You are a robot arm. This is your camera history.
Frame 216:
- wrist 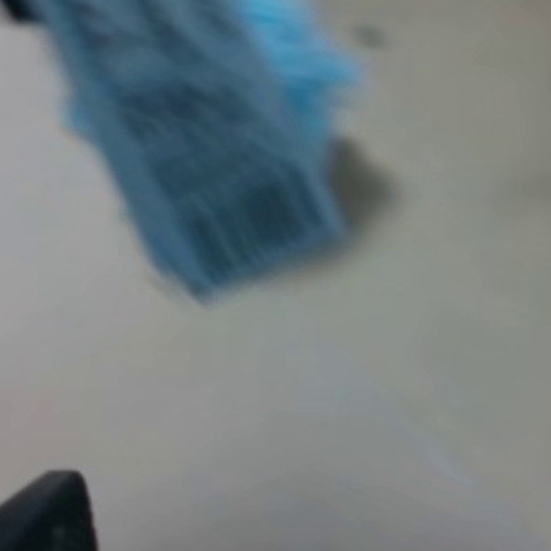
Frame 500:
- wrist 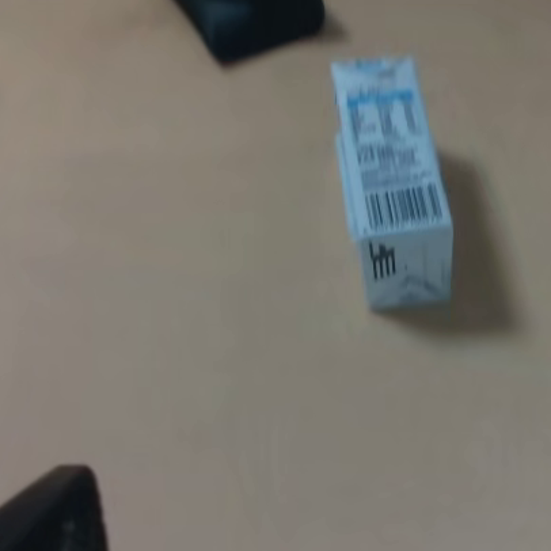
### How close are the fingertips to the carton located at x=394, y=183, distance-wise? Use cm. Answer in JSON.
{"value_cm": 26.1}

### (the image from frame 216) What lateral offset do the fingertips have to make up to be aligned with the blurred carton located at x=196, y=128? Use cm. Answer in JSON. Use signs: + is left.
{"left_cm": 4.3}

